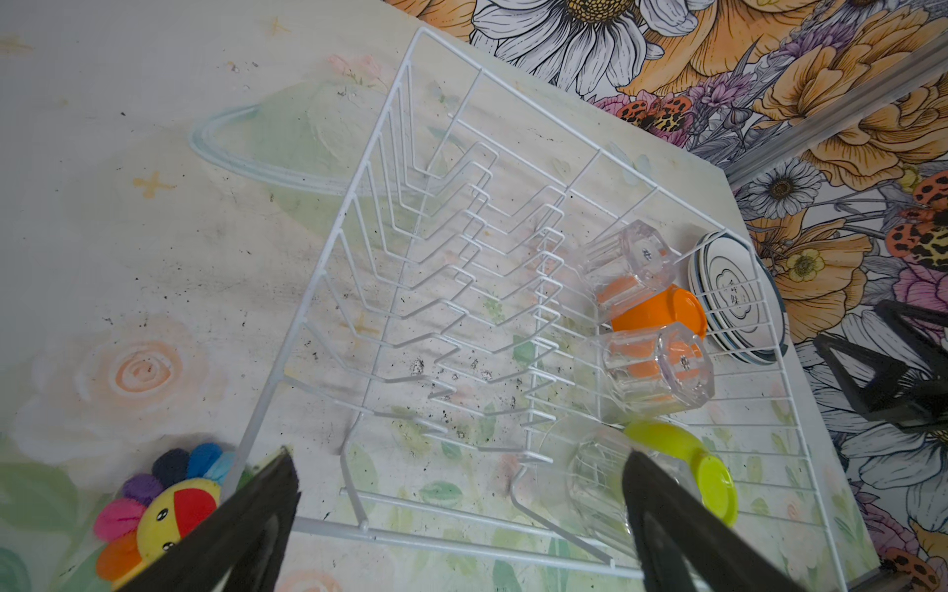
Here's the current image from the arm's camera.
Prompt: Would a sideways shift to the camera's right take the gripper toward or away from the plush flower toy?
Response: away from

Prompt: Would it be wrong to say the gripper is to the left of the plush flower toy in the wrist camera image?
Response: yes

